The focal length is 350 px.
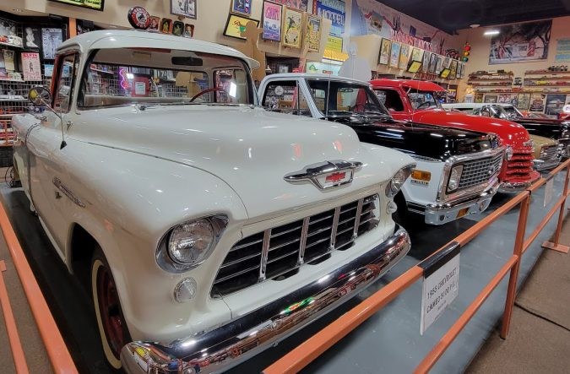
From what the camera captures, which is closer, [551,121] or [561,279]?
[561,279]

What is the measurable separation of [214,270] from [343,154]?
0.97 m

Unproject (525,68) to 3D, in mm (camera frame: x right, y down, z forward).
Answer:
(10562, -5188, 15523)

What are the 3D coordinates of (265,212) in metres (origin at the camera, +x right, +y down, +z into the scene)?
(-0.07, 0.10, 1.34)

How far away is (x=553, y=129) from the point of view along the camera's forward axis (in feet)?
21.6

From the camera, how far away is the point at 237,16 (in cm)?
718

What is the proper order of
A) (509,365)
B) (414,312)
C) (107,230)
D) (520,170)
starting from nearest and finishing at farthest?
(107,230) < (509,365) < (414,312) < (520,170)

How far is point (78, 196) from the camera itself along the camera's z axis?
1.52 meters

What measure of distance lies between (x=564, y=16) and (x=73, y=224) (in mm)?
19280

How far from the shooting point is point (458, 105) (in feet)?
24.7

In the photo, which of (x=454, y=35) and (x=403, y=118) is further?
(x=454, y=35)

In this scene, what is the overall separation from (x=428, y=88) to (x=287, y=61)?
4.22 metres

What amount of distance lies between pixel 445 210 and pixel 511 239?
138cm

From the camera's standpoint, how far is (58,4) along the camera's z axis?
16.9 feet

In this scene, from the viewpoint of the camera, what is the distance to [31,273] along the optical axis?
3.70 feet

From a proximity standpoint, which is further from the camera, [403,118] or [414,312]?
[403,118]

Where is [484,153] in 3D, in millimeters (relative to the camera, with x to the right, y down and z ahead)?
(1785, -303, 3168)

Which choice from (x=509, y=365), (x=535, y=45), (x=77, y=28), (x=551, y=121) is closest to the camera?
(x=509, y=365)

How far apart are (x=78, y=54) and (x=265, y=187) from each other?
1661mm

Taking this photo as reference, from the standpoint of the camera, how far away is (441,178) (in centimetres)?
281

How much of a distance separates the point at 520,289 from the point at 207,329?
2580 mm

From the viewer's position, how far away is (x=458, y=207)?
9.59ft

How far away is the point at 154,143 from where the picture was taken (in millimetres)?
1672
